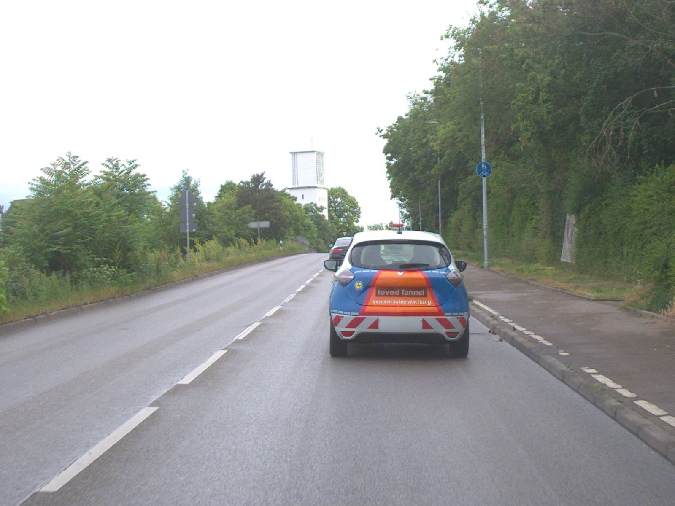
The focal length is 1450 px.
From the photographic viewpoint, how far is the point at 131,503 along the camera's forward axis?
26.6ft

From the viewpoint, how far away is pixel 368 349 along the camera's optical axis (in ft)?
61.7

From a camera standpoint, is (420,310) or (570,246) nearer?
(420,310)

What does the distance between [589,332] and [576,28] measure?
612 inches

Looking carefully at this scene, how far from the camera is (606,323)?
22.4 metres

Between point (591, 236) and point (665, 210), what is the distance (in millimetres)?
10867

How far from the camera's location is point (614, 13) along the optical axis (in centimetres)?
3405

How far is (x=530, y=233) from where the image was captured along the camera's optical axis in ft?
193

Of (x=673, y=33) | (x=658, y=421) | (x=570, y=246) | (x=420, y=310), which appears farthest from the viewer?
(x=570, y=246)

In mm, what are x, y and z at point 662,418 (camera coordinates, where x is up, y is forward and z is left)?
(-1283, 11287, -2539)

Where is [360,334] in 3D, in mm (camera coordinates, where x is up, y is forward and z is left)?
(-922, 16553, -269)

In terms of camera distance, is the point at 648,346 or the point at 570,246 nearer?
the point at 648,346

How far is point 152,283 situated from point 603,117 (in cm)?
1206

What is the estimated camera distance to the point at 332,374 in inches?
618

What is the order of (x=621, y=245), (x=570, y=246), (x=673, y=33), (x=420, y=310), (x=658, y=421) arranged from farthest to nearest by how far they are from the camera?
(x=570, y=246) → (x=621, y=245) → (x=673, y=33) → (x=420, y=310) → (x=658, y=421)

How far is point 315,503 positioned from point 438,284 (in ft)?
28.6

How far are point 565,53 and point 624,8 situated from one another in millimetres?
4223

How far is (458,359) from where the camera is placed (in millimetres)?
17017

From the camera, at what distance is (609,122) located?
35146 millimetres

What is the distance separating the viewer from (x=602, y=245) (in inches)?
1577

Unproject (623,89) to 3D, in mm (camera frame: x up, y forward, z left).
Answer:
(3988, 35338, -7009)

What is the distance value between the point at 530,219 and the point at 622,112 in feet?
78.9
